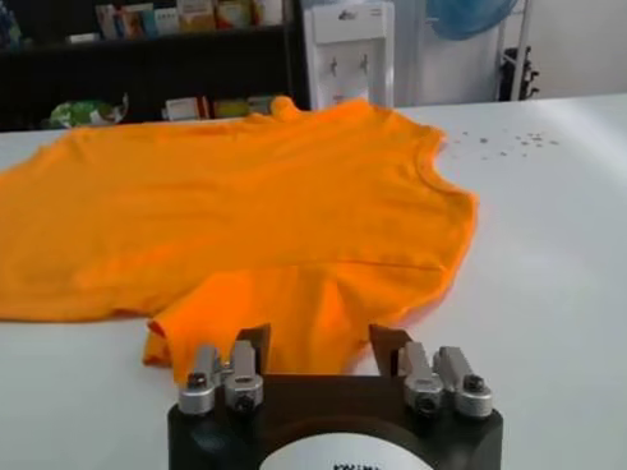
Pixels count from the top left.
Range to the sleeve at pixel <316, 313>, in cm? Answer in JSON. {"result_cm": 24.9}
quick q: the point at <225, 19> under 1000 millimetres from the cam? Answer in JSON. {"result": false}
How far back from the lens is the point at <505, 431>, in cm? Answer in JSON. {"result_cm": 18.6}
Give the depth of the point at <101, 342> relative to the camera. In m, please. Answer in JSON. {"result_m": 0.252}
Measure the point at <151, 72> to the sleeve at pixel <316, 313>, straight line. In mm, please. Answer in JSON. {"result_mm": 1950}
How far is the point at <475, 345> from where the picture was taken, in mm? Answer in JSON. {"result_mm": 228}
